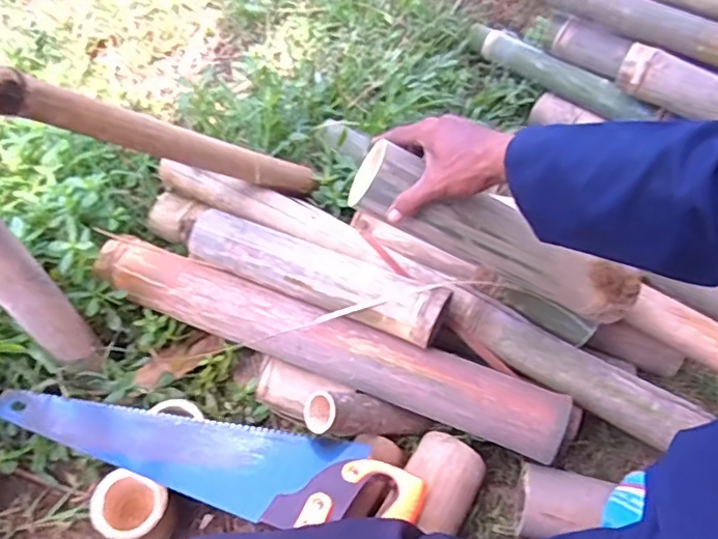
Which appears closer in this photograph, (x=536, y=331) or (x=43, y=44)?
(x=536, y=331)

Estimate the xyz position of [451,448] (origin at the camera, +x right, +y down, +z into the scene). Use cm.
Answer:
(11.3, 21.7, 73.8)

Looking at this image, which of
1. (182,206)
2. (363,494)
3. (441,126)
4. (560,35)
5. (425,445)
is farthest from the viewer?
(560,35)

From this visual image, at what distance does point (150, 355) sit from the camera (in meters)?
0.843

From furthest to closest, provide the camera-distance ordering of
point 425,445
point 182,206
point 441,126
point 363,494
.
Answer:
point 182,206
point 425,445
point 363,494
point 441,126

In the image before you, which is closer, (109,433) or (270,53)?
(109,433)

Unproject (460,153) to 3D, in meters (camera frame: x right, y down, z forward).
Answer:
(0.095, -0.109, 0.574)

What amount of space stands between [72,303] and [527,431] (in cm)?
57.6

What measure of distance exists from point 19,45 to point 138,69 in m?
0.203

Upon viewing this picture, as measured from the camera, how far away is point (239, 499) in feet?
2.213

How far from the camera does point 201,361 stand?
823mm

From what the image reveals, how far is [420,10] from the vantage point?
1150 millimetres

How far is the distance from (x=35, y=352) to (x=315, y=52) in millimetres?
697

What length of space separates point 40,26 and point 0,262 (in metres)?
0.700

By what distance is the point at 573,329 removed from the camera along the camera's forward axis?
0.758 metres

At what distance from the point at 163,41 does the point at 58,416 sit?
2.374 feet

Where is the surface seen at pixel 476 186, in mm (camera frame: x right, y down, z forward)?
(111, -79, 574)

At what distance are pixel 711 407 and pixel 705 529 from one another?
65.1cm

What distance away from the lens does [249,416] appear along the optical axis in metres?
0.782

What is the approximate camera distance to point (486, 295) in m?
0.766

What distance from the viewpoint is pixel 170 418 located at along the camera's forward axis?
731 millimetres

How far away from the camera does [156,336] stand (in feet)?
2.673

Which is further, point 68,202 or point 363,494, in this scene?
point 68,202
